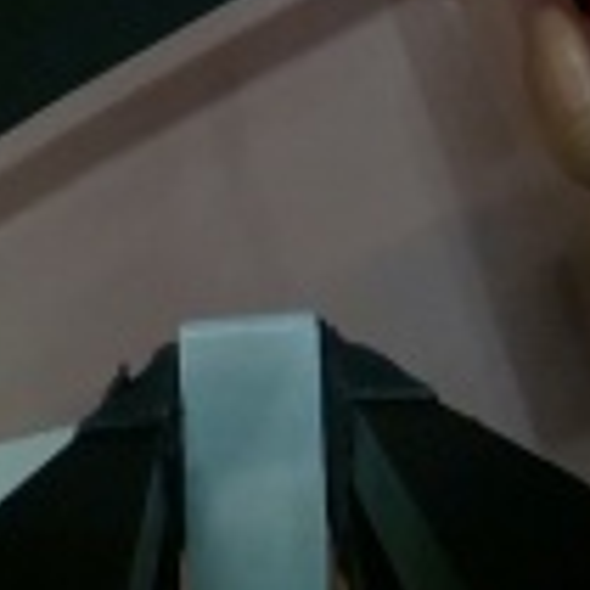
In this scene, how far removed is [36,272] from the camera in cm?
19.5

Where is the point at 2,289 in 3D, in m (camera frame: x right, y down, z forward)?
(-0.067, -0.001, 0.196)

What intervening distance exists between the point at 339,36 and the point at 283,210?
3.0cm

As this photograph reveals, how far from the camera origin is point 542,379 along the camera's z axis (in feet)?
0.576

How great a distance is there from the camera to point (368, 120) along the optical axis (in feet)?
0.611

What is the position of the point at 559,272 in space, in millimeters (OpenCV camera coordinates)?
(51, -3, 177)

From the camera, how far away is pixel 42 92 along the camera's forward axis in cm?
20.1

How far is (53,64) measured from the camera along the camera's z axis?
0.201 m

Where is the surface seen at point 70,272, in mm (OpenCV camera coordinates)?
(-50, -4, 193)

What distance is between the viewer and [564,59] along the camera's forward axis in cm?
15.0

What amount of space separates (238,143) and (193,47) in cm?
1.8

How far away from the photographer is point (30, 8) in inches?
8.01

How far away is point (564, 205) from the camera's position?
17.7cm

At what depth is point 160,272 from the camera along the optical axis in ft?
0.623
